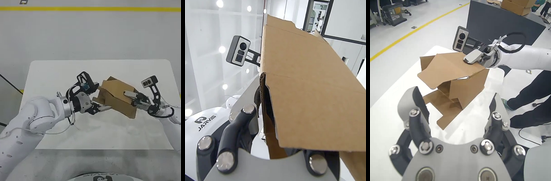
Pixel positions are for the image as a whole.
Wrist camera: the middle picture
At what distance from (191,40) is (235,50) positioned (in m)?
4.482

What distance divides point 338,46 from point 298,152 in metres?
0.990

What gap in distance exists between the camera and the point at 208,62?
4.428 m

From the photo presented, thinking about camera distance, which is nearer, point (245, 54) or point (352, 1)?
point (245, 54)

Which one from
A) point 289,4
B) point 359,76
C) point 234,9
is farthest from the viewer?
point 289,4

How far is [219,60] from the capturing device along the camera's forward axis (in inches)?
189.67

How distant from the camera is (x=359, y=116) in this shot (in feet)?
0.275

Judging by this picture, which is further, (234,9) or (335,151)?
(234,9)

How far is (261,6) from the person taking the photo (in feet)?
21.116

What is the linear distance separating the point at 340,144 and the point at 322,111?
20 mm

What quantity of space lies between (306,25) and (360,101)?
1.533 metres

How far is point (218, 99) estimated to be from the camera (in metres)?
5.278

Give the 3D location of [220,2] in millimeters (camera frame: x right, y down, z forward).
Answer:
(-2045, -3209, 4149)

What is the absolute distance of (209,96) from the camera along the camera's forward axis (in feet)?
15.947

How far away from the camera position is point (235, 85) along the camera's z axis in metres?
6.058

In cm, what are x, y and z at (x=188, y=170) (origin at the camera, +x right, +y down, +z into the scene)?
(-22.2, 20.4, 31.3)

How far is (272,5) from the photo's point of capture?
6.649 metres

